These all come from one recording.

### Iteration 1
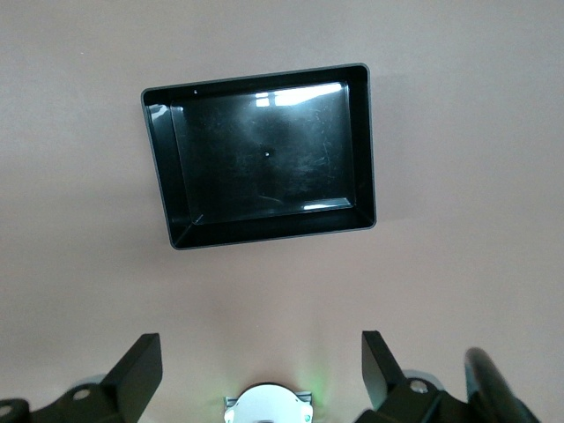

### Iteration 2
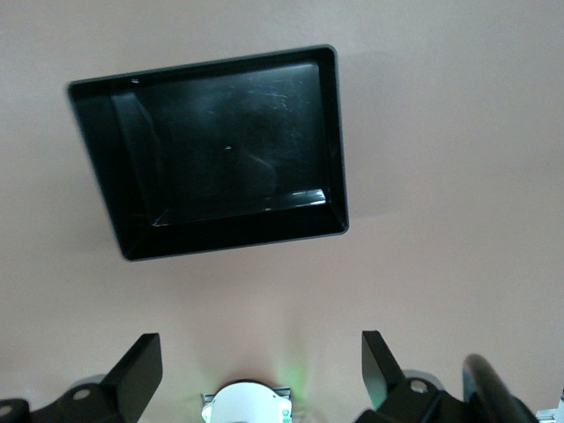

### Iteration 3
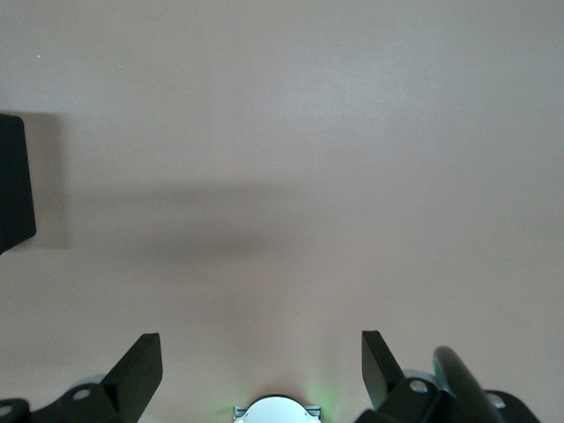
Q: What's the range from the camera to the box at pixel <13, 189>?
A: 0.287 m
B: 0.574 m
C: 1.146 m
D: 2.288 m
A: B
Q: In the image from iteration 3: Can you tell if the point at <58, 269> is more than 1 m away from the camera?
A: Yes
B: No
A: B
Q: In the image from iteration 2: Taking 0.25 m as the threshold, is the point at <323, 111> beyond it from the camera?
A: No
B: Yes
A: B
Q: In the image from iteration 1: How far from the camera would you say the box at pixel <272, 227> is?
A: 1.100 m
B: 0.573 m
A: B
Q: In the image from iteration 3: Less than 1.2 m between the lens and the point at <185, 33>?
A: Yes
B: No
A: A
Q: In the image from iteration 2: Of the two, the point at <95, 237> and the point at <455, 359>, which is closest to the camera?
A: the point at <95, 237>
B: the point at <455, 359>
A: A
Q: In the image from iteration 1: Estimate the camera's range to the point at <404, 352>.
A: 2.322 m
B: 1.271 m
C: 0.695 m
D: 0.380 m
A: C
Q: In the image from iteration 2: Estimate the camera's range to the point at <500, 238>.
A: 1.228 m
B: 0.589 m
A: B
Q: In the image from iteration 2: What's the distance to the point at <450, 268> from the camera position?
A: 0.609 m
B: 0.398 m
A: A
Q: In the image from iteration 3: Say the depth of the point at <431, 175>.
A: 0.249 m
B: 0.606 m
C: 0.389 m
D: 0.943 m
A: B
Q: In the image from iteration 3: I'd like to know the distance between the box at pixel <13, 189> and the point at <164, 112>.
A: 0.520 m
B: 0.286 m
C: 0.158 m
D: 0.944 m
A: B
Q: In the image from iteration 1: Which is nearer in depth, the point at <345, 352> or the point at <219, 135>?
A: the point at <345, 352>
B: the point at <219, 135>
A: B
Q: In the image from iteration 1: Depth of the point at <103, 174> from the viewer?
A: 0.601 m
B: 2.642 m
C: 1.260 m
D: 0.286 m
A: A
